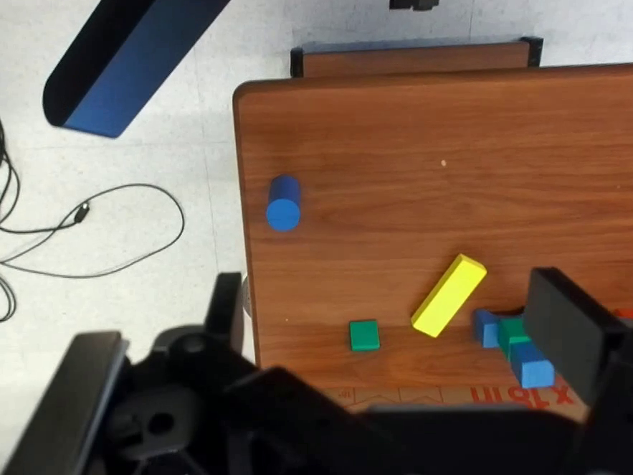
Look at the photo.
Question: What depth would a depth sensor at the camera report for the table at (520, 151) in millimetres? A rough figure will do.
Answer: 492

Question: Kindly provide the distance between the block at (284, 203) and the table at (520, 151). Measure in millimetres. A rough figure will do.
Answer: 229

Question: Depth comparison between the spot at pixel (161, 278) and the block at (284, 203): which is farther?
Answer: spot at pixel (161, 278)

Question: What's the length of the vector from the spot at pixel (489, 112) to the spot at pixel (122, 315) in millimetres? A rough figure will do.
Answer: 1298

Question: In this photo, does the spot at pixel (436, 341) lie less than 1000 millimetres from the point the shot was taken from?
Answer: Yes.

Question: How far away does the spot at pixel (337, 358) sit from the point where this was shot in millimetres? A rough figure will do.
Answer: 597

